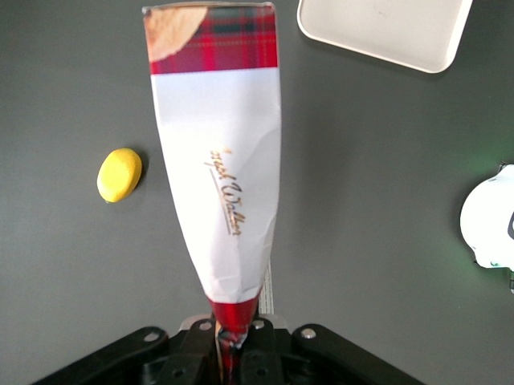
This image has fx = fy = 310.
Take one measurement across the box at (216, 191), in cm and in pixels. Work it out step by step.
Physical span ≈ 3.8 cm
Edges: (173, 197), (279, 183)
Span in pixels = √((279 − 173)² + (197 − 183)²) = 107 px
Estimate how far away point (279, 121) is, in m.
0.109
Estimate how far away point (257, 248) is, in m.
0.112
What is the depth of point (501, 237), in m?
0.476
